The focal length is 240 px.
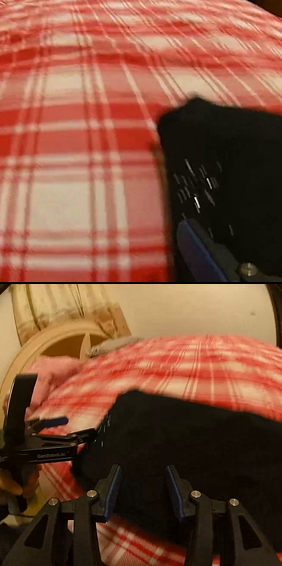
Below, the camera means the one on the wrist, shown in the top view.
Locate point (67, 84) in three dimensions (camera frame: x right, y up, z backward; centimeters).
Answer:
(-8.6, 6.9, -26.9)

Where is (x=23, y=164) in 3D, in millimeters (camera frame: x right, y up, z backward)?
(-97, -19, -178)

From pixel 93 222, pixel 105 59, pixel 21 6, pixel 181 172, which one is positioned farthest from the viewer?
pixel 21 6

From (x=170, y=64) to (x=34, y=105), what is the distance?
207mm

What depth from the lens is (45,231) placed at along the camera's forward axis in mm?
143

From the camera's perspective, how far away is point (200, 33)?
46.5cm

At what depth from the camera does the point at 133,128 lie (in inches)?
8.72

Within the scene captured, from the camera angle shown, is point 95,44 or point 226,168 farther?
point 95,44

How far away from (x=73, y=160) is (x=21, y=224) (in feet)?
0.22

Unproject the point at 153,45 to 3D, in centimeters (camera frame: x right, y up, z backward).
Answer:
(2.9, 16.9, -39.7)

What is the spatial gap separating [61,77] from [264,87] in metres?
0.29

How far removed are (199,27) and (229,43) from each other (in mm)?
93

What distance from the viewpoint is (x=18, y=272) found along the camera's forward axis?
121 millimetres

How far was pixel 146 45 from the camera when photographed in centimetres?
39.3

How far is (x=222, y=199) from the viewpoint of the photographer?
0.16 metres

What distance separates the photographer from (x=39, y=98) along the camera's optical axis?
245 millimetres

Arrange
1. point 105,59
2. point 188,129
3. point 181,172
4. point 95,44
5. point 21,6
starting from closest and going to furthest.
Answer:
1. point 181,172
2. point 188,129
3. point 105,59
4. point 95,44
5. point 21,6

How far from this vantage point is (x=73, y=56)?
33.1cm

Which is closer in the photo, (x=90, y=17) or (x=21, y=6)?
(x=90, y=17)

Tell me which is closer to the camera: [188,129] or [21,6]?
[188,129]

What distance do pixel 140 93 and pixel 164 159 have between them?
0.332 ft

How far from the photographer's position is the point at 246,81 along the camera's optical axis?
324 millimetres
